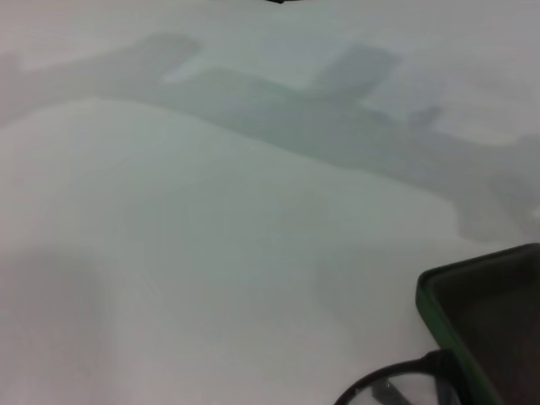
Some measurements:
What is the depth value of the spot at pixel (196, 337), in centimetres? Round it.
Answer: I'd estimate 26 cm.
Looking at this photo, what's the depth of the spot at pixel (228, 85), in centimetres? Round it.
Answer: I'd estimate 41 cm.
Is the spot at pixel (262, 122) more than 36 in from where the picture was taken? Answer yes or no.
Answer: No
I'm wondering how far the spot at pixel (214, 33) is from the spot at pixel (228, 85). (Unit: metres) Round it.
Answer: 0.08 m
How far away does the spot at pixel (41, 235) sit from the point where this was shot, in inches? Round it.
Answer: That's 12 in.
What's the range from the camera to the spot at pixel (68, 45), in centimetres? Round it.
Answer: Around 47 cm.
